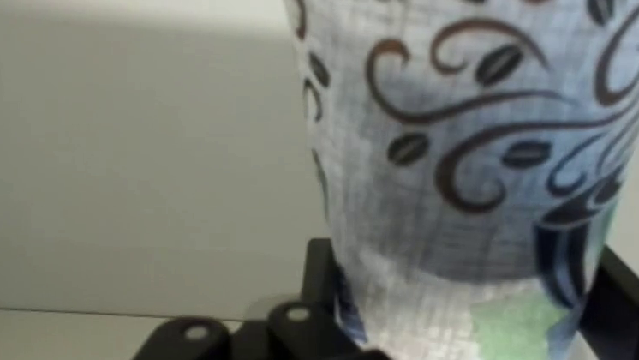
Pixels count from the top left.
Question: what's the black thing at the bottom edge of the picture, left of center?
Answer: it looks like part of the robot's gripper.

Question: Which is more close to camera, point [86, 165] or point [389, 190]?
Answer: Point [389, 190].

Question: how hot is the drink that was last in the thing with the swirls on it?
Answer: i can't tell how hot it was from a photo.

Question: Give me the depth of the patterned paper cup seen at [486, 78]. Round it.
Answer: 9 cm.

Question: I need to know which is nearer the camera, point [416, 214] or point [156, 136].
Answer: Point [416, 214].

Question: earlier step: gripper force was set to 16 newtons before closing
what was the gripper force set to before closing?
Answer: it was set to 16 newtons.

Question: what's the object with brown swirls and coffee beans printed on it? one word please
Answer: cup

